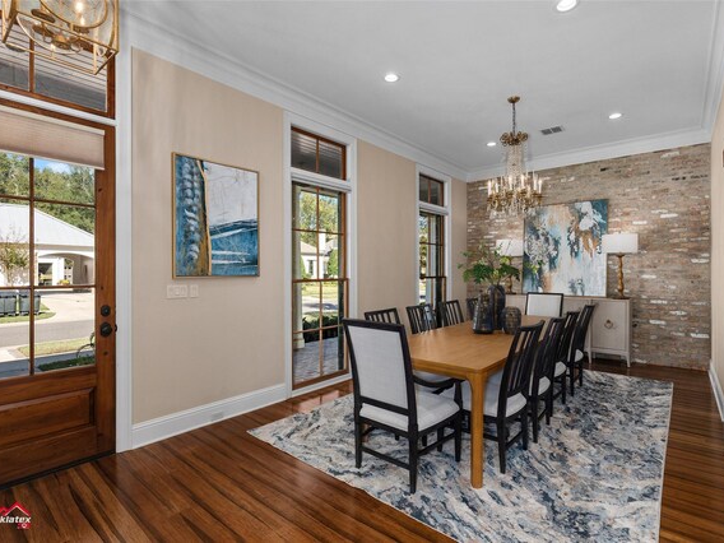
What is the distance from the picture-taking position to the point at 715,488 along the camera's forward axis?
7.53 feet

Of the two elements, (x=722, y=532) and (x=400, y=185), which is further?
(x=400, y=185)

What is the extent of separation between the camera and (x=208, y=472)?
2631 millimetres

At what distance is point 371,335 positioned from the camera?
7.60ft

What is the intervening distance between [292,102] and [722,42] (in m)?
3.71

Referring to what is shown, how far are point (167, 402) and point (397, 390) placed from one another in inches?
77.4

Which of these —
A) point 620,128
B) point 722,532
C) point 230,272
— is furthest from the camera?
point 620,128

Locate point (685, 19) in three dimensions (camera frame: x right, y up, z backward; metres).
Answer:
(2.35, 1.83, -2.80)

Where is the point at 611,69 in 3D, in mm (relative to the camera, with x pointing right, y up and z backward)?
(2268, 1837, -3518)

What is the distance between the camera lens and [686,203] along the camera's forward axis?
509cm

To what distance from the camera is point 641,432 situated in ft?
10.1

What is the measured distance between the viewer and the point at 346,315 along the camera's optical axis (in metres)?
4.86

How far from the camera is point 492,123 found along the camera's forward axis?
16.0ft

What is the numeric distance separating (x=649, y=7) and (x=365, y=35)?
201cm

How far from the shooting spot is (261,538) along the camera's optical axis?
199 cm

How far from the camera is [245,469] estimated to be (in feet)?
8.72

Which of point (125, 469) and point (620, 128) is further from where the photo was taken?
point (620, 128)

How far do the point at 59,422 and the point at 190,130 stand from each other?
2343 mm

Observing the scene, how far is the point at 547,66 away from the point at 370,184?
2.33 meters

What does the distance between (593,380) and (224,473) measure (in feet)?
13.3

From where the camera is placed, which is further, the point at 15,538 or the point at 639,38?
the point at 639,38

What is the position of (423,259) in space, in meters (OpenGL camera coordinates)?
(1.00, 0.20, -6.31)

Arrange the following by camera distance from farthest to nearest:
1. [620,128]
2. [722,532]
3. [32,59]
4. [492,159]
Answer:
[492,159], [620,128], [32,59], [722,532]
